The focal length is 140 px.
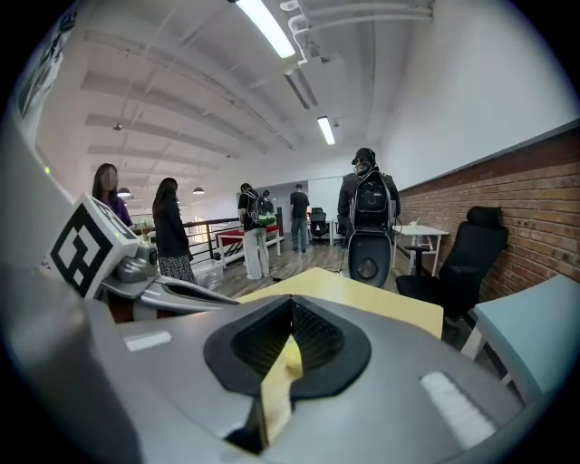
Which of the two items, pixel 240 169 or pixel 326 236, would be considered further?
pixel 240 169

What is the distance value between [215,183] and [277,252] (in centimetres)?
518.3

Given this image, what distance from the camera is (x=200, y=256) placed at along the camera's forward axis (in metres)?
2.470

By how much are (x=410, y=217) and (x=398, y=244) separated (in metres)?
0.980

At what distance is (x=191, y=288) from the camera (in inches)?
4.98

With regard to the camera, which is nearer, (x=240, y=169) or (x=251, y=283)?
(x=251, y=283)

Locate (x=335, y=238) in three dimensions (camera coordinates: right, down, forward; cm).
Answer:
(130.1, 30.2, 423.8)

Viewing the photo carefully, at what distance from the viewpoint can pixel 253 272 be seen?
6.964 ft

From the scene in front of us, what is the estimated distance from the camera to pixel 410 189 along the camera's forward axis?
2.173 metres

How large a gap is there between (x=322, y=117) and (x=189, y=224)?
3.163 metres

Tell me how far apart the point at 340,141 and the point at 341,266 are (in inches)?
149.90

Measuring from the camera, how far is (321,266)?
2.511 meters

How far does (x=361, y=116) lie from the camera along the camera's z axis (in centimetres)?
240.7

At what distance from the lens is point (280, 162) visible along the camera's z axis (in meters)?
4.728

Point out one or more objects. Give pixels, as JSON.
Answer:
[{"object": "soap", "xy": [293, 358]}]

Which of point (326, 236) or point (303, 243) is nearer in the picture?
point (303, 243)

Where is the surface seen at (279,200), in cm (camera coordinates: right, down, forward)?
(-61.5, -116.0, 546.9)

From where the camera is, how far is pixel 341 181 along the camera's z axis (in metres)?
4.129
